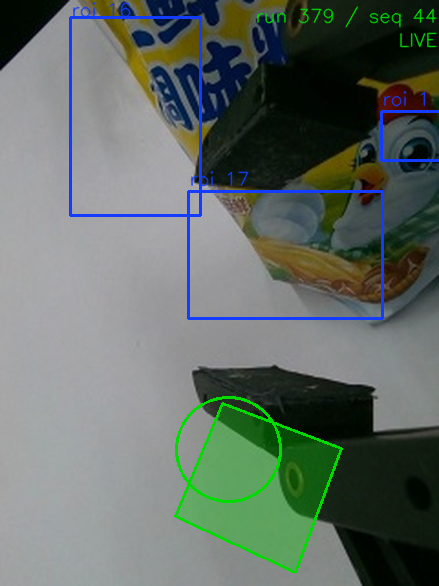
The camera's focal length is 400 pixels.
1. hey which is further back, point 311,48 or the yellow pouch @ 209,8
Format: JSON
{"answer": "yellow pouch @ 209,8"}
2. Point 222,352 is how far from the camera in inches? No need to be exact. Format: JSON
{"answer_in": 9}
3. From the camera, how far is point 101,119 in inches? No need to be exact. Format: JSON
{"answer_in": 15}
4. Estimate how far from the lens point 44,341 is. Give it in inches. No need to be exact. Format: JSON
{"answer_in": 12}
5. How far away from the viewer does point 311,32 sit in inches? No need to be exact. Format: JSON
{"answer_in": 3}
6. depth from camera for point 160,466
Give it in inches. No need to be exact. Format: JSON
{"answer_in": 8}
